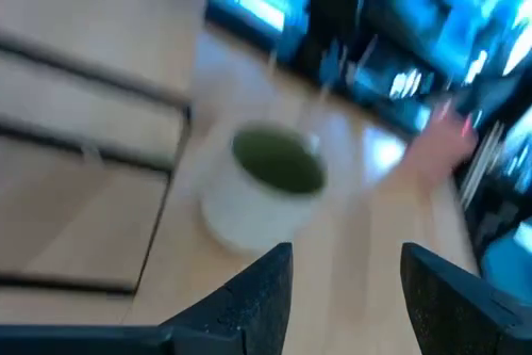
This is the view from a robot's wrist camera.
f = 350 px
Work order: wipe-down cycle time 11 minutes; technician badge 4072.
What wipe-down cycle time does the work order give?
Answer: The work order gives a wipe-down cycle time of 11 minutes.
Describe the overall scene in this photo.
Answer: A blurry view from a gripper camera shows a pale, rounded container with a dark greenish interior standing on a light wood-toned surface. Dark thin bars run along the left side, and a pinkish object sits to the right near a dark, bluish, cluttered background. Two black gripper fingers reach in from the bottom edge.
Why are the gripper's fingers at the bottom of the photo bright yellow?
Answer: The gripper's fingers aren't yellow; they're black.
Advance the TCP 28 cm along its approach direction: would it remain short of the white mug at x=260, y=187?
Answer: No
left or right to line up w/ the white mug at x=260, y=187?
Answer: left
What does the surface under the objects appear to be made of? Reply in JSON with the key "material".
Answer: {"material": "wood"}
